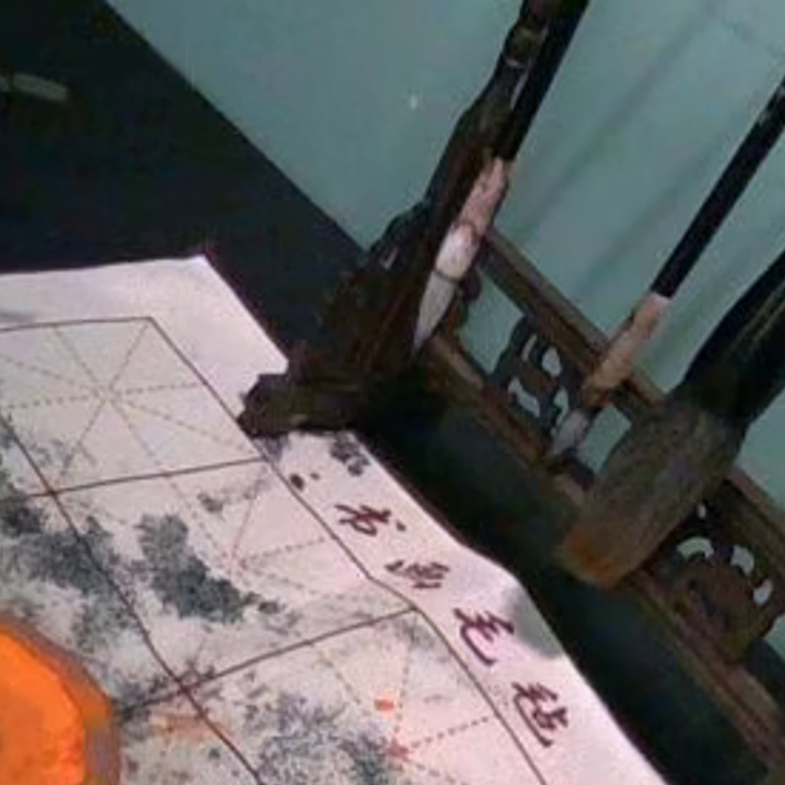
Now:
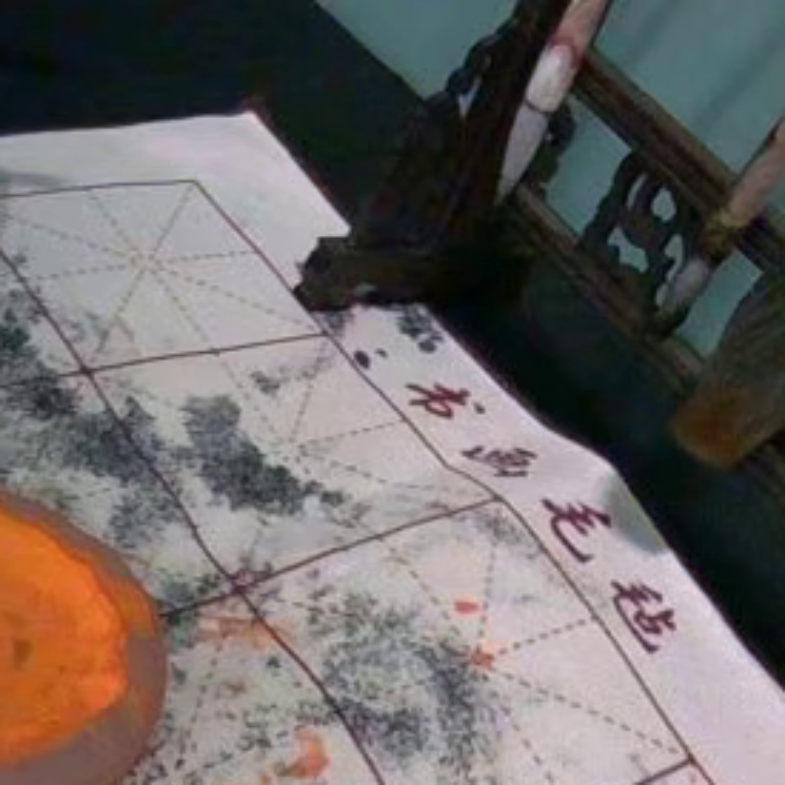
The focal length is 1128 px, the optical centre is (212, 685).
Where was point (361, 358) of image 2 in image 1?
[296, 480]
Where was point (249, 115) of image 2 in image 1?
[200, 260]
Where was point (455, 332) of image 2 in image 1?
[380, 457]
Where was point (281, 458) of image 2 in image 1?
[224, 571]
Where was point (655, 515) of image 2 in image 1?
[552, 623]
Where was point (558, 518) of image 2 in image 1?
[467, 626]
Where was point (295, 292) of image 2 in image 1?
[238, 421]
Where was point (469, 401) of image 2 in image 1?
[391, 519]
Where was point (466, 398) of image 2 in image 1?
[389, 517]
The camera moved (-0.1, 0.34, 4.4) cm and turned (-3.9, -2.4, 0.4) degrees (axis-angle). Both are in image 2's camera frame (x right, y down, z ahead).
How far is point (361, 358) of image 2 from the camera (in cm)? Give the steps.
Match in image 1: (296, 480)
Lens distortion: small
With the camera's turn undone = (296, 480) rotated by (3.9, 2.4, -0.4) degrees = (344, 398)
Parallax in y = 398 - 358 = 40 px
Pixels from centre = 398 - 685 = -287 px
Depth = (focal length * move down - pixels from centre * move ahead) / parallax = (1128 * 0.34 - (-287) * 4.4) / 40 = (383.52 - (-1262.8)) / 40 = 1646.32 / 40 = 41.2 cm
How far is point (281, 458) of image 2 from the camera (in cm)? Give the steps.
Match in image 1: (224, 571)
Lens distortion: small
With the camera's turn undone = (224, 571) rotated by (3.9, 2.4, -0.4) degrees = (271, 492)
Parallax in y = 492 - 458 = 34 px
Pixels from centre = 492 - 685 = -193 px
Depth = (focal length * move down - pixels from centre * move ahead) / parallax = (1128 * 0.34 - (-193) * 4.4) / 34 = (383.52 - (-849.2)) / 34 = 1232.72 / 34 = 36.3 cm
